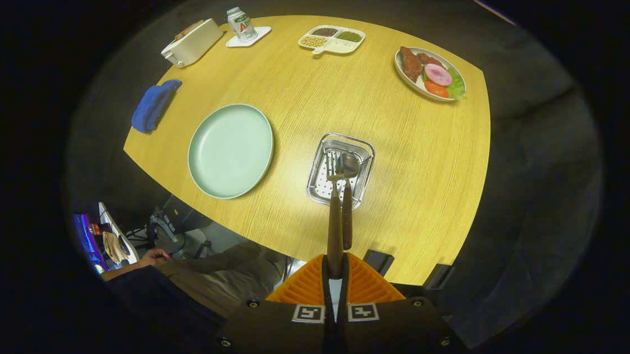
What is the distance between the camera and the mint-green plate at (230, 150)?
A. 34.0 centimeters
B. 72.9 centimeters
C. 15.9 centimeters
A
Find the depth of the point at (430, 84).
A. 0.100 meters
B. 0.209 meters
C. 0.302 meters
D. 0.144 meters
C
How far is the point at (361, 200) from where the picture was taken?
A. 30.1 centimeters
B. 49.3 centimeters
A
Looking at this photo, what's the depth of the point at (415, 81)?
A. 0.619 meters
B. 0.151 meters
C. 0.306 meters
C
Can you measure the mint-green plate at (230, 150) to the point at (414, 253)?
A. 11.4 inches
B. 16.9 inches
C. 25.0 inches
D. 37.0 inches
B
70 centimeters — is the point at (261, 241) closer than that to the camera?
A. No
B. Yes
B
